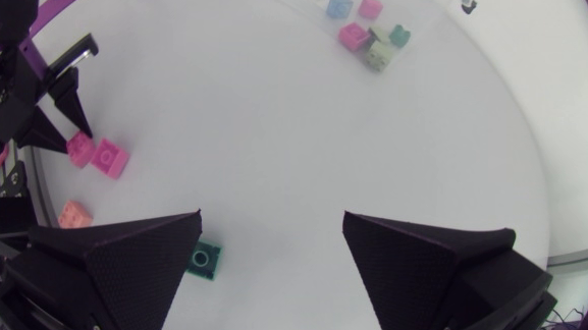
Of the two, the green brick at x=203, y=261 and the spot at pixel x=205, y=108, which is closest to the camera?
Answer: the green brick at x=203, y=261
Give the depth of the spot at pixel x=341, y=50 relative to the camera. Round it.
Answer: roughly 29 centimeters
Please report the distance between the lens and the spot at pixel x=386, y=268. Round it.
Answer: roughly 7 centimeters
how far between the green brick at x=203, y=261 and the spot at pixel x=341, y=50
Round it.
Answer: roughly 30 centimeters
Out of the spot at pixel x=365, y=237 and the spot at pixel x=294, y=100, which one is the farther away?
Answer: the spot at pixel x=294, y=100
